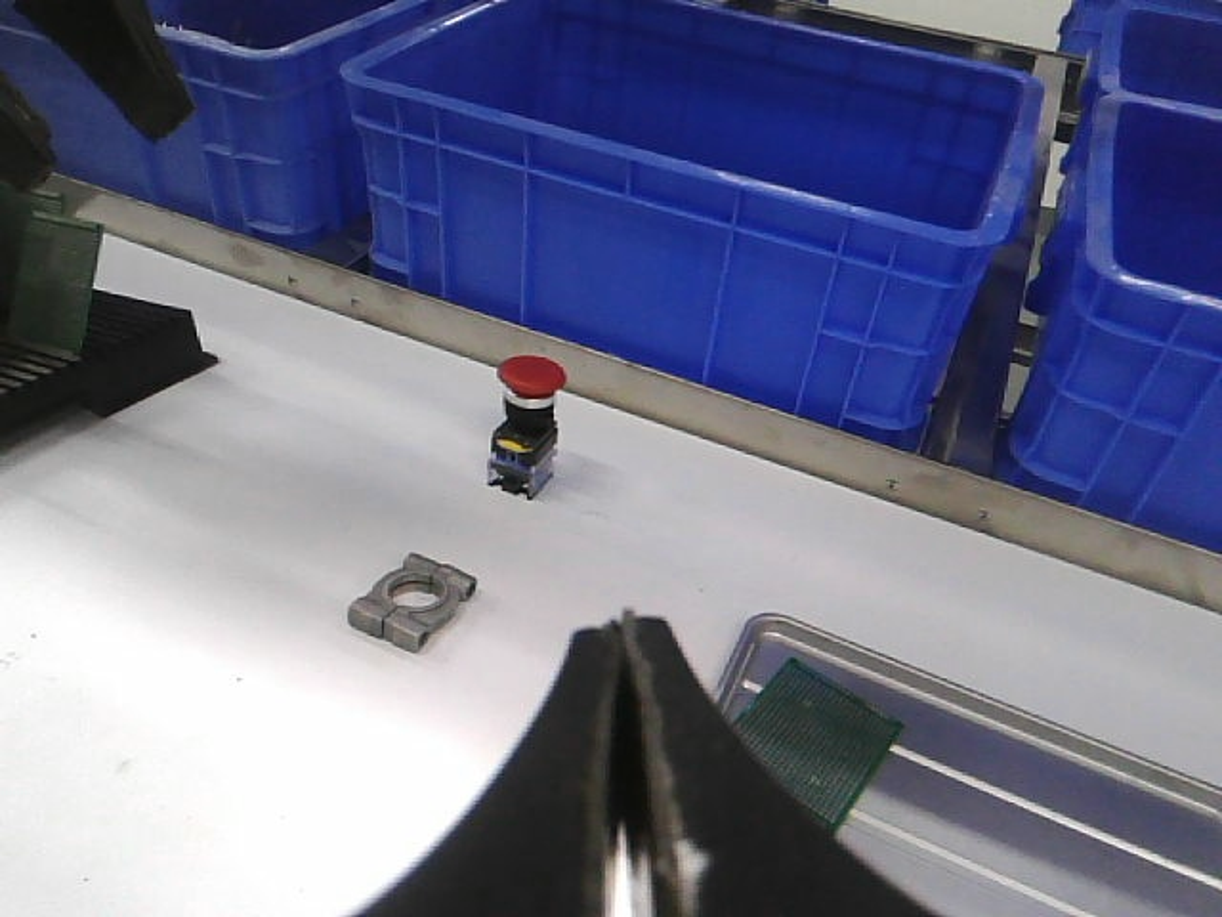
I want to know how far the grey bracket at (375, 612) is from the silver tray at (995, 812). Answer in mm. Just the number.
286
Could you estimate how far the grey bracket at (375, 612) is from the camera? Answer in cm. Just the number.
43.6
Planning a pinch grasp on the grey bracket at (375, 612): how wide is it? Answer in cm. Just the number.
5.0
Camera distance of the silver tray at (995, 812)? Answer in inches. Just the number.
15.9
